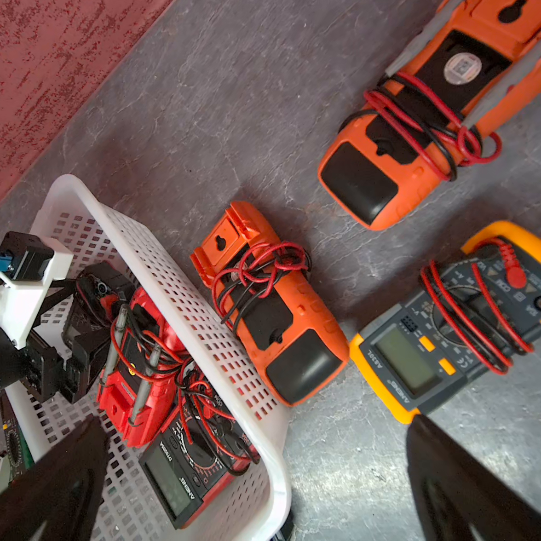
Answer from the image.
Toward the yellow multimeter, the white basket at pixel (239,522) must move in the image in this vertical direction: up.
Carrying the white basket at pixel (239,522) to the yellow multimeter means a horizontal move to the right in the frame.
